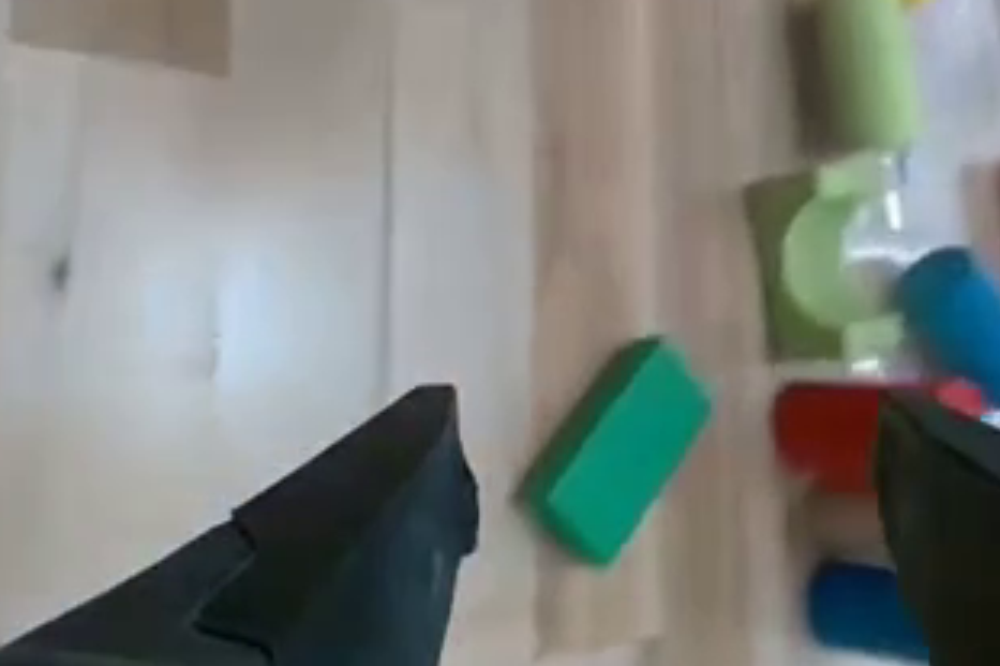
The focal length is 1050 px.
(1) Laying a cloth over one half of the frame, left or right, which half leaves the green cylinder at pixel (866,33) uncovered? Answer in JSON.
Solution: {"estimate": "left"}
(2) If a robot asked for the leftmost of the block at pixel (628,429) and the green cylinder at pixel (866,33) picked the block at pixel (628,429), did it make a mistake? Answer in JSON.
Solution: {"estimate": "no"}
